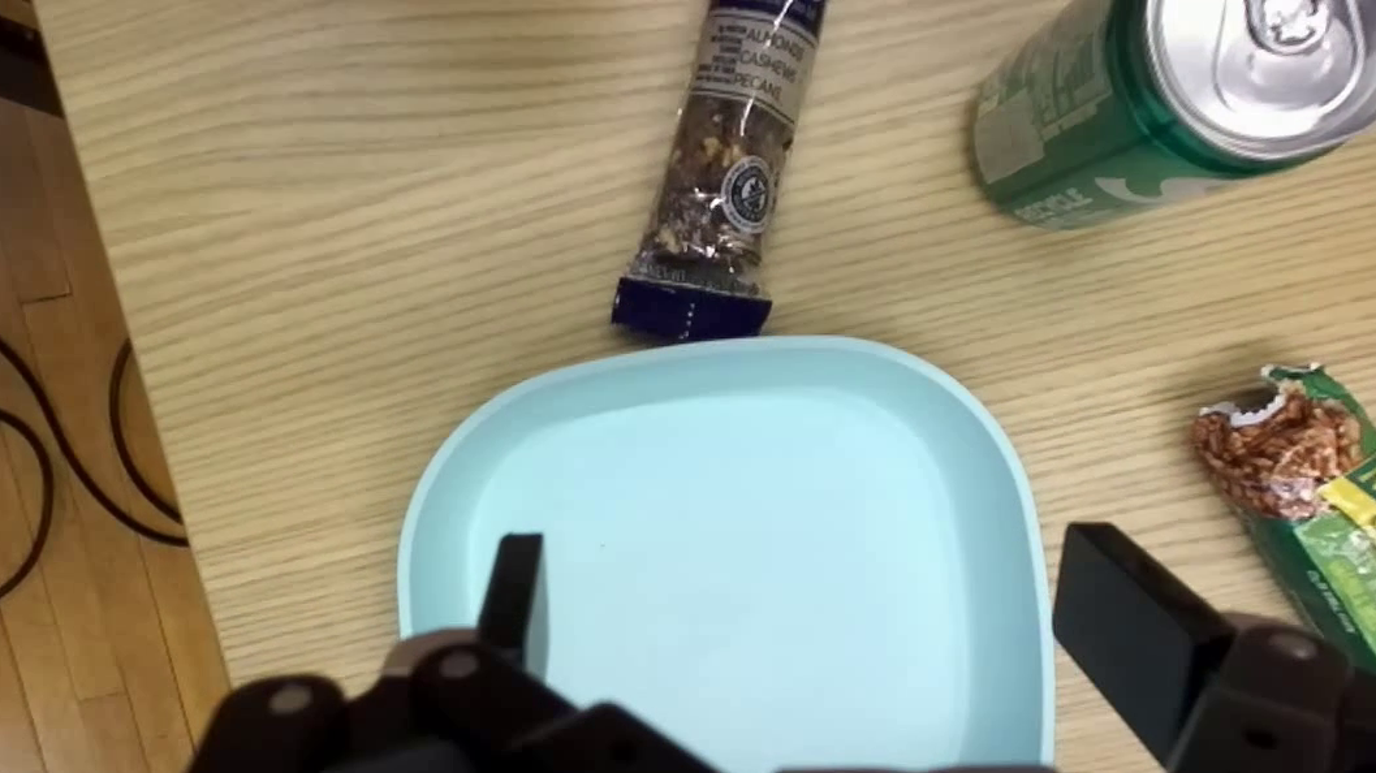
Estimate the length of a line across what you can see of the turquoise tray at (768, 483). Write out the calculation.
Real size ≈ 18.6 cm
Edges: (398, 585), (1039, 540)
Size in pixels = sqrt((1039 - 398)^2 + (585 - 540)^2) = 643 px
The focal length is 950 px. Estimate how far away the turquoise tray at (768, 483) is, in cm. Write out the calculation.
Depth = focal length * real size / size in pixels = 950 * 18.6 / 643 = 27.5 cm
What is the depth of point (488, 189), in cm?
29.2
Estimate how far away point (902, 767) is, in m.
0.322
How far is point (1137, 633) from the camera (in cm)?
13.5
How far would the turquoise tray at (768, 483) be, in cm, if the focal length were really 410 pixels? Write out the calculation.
Depth = focal length * real size / size in pixels = 410 * 18.6 / 643 = 11.9 cm
